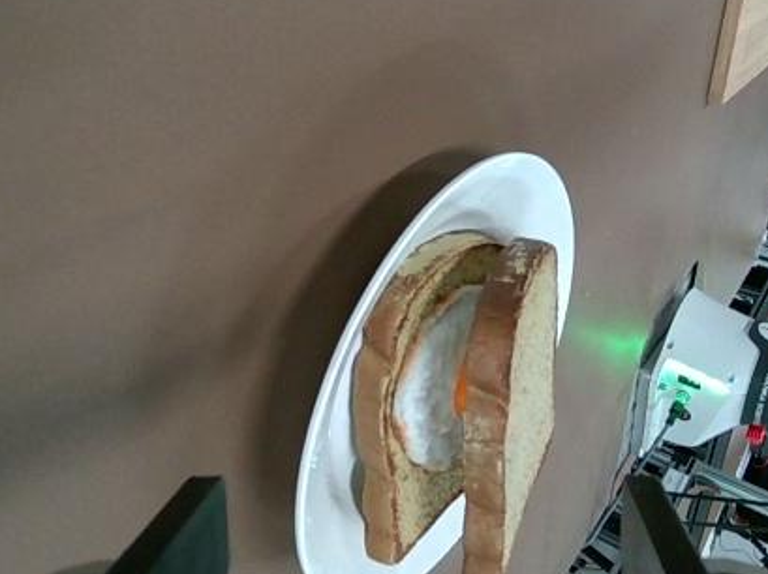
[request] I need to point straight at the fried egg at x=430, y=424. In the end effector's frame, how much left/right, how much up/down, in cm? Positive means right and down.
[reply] -0.8, 4.3
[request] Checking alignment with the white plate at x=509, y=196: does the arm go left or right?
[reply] right
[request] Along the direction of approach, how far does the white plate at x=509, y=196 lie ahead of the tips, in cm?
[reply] 19.9
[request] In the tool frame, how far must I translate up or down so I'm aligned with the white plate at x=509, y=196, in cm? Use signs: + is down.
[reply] -5.8
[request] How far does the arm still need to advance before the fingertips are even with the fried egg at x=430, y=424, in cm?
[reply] 15.9
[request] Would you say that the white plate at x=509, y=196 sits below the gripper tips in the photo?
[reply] no
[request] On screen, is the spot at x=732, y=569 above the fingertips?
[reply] no
